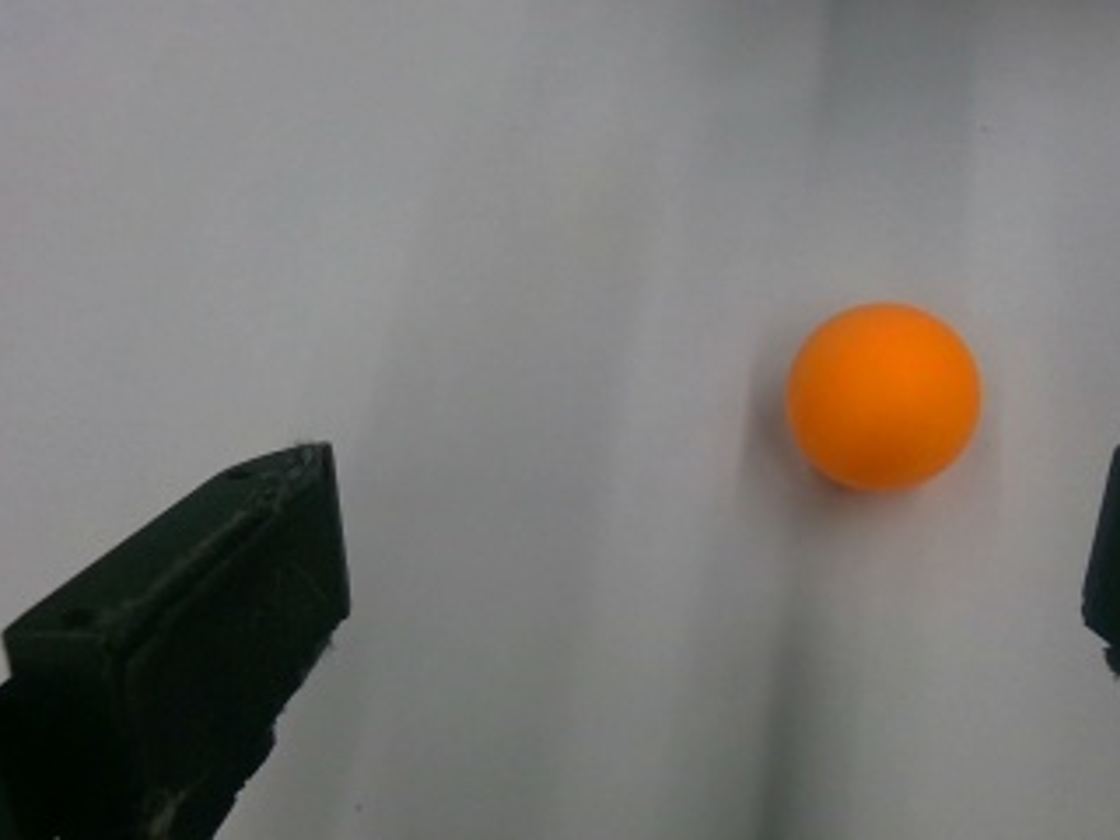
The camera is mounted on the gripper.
Edge to edge, how wide is the ball (centimeters)? No need to be exact.
4 cm
At what distance from the camera does the ball appear (centimeters)? No need to be exact.
15 cm
